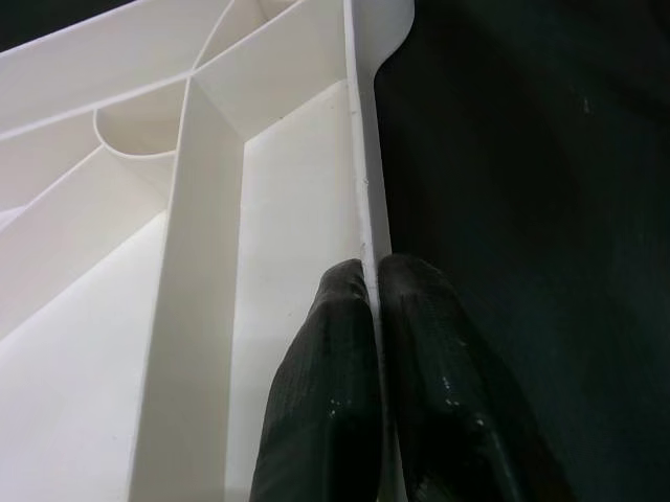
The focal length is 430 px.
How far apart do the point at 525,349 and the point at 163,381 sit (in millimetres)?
94

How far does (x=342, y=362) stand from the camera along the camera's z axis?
6.2 centimetres

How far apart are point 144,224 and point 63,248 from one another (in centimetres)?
3.4

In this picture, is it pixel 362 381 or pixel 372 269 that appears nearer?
pixel 362 381

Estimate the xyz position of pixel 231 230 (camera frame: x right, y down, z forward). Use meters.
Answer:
(-0.041, -0.007, 0.160)

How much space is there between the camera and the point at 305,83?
171 millimetres

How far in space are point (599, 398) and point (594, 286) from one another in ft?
0.098

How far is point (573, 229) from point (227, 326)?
110mm

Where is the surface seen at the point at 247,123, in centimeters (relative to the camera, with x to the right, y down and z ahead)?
(-3.9, -5.3, 17.9)

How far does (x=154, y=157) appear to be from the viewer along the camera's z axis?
0.169 metres

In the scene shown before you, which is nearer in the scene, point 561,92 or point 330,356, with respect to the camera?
point 330,356

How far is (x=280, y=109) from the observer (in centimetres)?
17.7

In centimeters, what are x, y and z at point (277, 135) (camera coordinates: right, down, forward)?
(-2.6, -4.8, 17.8)

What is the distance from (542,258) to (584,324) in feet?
0.070

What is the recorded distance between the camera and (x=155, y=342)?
10.6 centimetres

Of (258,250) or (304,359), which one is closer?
(304,359)

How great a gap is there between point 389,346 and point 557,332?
65 mm

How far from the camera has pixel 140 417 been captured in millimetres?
95

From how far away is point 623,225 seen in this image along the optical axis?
0.399 feet

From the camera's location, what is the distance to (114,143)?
17.6cm

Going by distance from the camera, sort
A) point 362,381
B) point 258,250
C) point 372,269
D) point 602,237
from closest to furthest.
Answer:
1. point 362,381
2. point 372,269
3. point 602,237
4. point 258,250

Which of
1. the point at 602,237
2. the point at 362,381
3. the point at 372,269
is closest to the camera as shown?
the point at 362,381

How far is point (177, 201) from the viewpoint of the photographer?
14.4 cm
